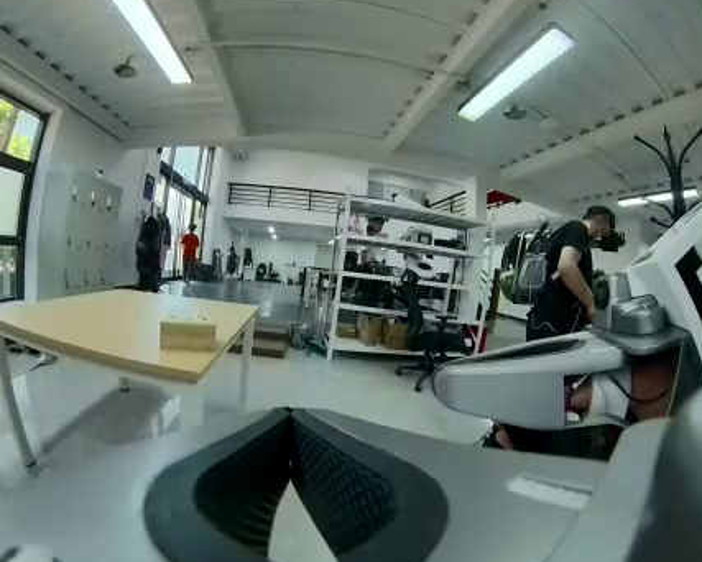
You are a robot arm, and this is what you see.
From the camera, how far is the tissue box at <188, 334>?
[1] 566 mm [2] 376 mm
1
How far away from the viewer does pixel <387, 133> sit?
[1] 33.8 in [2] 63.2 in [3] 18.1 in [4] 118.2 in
4
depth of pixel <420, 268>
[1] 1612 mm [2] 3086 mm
2
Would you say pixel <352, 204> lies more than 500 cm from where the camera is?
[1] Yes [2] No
2
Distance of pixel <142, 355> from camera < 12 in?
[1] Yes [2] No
2
